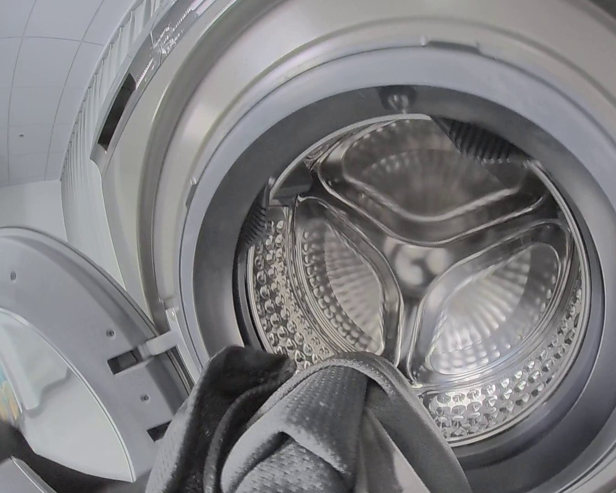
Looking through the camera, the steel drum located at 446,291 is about 34.2 centimetres away.
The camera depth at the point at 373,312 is 42.4 centimetres.
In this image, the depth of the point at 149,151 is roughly 18.3 centimetres.
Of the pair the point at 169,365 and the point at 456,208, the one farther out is the point at 456,208.
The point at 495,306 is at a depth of 30.6 centimetres.
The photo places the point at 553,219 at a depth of 24.5 centimetres.
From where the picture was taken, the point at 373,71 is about 8.6 centimetres away.
